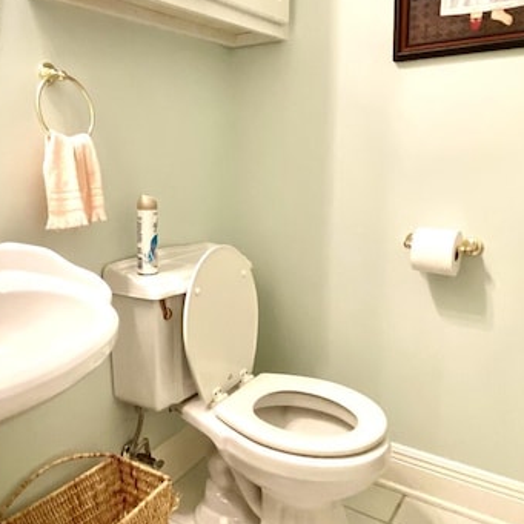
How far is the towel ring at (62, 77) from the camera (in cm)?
122.9
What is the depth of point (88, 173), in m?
1.232
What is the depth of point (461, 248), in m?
1.465
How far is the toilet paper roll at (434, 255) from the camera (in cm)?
145.3
